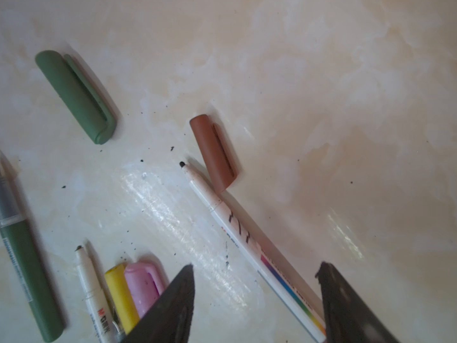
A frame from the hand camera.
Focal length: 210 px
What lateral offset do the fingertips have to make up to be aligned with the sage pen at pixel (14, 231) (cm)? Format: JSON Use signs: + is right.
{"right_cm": -15.8}
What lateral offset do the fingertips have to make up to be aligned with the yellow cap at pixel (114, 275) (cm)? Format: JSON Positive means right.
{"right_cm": -8.8}
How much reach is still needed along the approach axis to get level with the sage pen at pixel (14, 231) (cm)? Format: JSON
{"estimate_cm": 4.4}
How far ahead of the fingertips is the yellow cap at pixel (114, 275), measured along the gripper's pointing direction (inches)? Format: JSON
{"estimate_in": 1.1}
